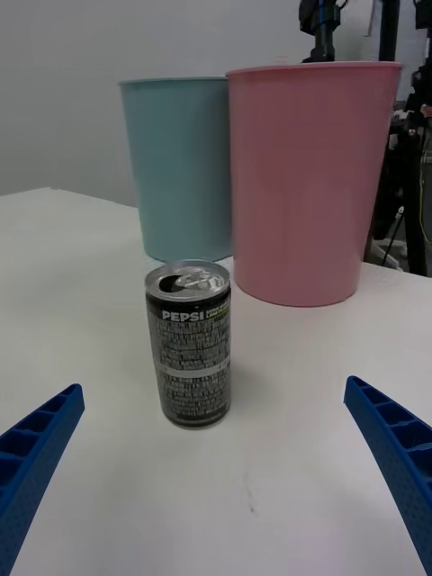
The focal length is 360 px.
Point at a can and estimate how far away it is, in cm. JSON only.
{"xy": [188, 315], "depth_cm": 19.8}
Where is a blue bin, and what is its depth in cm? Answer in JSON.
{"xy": [179, 145], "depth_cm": 40.8}
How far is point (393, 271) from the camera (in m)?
0.445
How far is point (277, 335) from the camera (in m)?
0.333
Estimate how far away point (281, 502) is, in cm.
19.4
